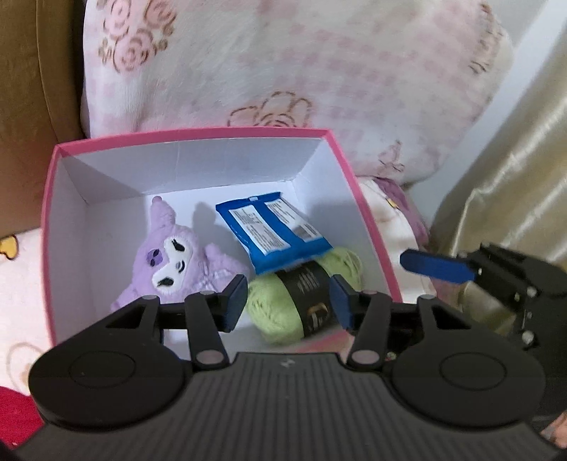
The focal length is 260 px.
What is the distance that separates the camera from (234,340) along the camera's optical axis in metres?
0.253

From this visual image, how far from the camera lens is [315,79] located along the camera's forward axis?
24.1cm

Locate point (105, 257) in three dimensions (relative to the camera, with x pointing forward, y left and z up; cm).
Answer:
(23.5, 19.5, -4.1)

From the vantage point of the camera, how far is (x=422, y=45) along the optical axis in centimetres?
22.1

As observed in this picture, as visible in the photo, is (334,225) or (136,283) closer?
(136,283)

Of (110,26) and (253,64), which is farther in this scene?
(253,64)

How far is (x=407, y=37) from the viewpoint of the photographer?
0.212m

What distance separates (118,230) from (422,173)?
494 millimetres

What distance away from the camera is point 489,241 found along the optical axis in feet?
1.815

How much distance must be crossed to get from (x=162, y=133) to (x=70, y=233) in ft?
0.423

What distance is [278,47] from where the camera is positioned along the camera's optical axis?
0.195 m

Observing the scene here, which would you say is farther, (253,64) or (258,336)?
(258,336)

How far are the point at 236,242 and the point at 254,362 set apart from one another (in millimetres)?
248

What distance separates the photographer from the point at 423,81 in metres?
0.267

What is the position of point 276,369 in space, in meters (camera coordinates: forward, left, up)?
(0.056, 0.002, -0.036)

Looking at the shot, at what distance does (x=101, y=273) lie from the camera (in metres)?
0.227

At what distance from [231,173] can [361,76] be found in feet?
0.609
